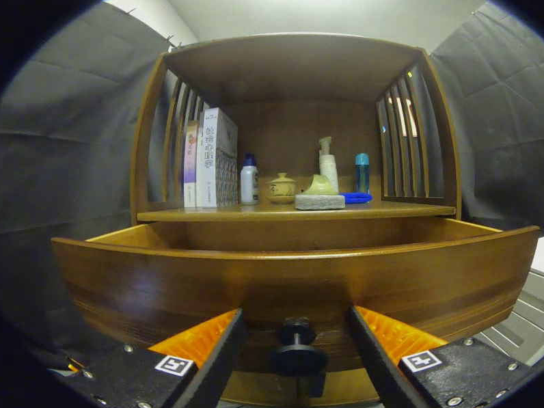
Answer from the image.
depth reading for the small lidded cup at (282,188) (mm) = 538
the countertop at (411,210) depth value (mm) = 290
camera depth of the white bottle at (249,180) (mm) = 528
